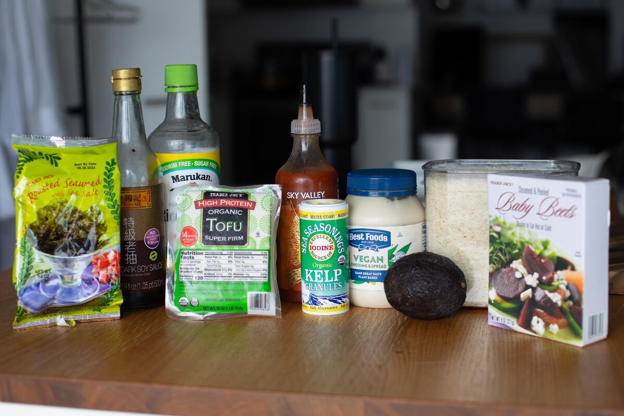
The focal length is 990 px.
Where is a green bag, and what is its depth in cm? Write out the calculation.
Location: (66, 230)
Endpoints: (66, 138), (66, 324)
Size in pixels = 324 - 138 = 186 px
Real size: about 18.4 cm
Depth = focal length * real size / size in pixels = 990 * 18.4 / 186 = 97.9 cm
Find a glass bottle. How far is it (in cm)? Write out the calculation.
Location: (138, 197)
Endpoints: (127, 69), (146, 307)
Size in pixels = sqrt((146 - 127)^2 + (307 - 69)^2) = 239 px
Real size: about 24.6 cm
Depth = focal length * real size / size in pixels = 990 * 24.6 / 239 = 101.9 cm
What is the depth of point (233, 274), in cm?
101.0
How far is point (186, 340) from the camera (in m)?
0.95
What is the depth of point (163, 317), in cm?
101.6
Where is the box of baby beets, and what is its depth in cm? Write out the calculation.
Location: (549, 256)
Endpoints: (541, 175), (557, 340)
Size in pixels = sqrt((557 - 541)^2 + (340 - 175)^2) = 166 px
Real size: about 15.3 cm
Depth = focal length * real size / size in pixels = 990 * 15.3 / 166 = 91.2 cm
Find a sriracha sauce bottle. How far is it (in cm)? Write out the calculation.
Location: (297, 191)
Endpoints: (284, 299), (305, 86)
Size in pixels = sqrt((305 - 284)^2 + (299 - 86)^2) = 214 px
Real size: about 22.5 cm
Depth = focal length * real size / size in pixels = 990 * 22.5 / 214 = 104.1 cm
